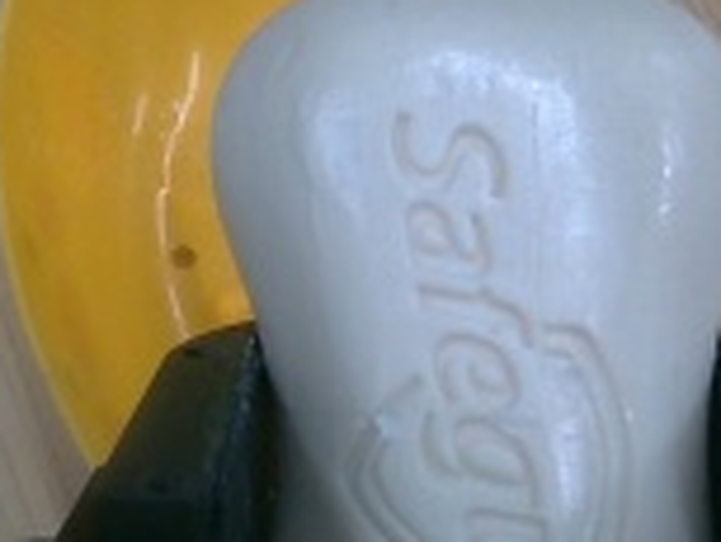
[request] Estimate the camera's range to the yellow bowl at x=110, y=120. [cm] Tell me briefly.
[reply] Depth: 16.2 centimeters.
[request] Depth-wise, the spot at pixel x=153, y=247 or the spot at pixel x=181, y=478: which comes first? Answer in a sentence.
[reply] The spot at pixel x=181, y=478 is nearer.
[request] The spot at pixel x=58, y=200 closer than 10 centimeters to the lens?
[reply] no
